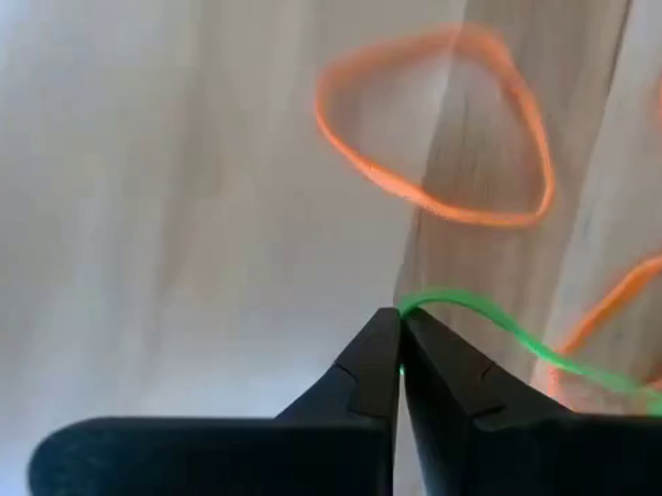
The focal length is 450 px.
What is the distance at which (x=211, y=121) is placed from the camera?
0.131 metres

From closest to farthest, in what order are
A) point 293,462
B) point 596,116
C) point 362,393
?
point 293,462
point 362,393
point 596,116

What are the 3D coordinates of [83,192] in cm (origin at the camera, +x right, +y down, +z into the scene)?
(-7.3, -1.7, 13.8)

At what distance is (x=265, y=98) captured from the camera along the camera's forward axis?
12.9 cm

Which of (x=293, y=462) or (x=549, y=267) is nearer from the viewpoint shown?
(x=293, y=462)

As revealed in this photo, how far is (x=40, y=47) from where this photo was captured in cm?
13.7

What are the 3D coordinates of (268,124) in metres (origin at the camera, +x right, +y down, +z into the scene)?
(-0.018, -0.035, 0.129)

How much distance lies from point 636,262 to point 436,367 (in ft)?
0.265

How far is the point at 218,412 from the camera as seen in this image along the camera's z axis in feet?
0.442

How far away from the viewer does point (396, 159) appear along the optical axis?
0.124 m

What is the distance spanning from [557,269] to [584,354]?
0.025 m

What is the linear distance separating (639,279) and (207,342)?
0.124 metres

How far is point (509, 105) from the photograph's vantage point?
119mm

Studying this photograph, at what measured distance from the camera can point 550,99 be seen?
11.8 centimetres

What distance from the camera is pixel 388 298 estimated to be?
0.414 ft

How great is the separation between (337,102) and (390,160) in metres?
0.022
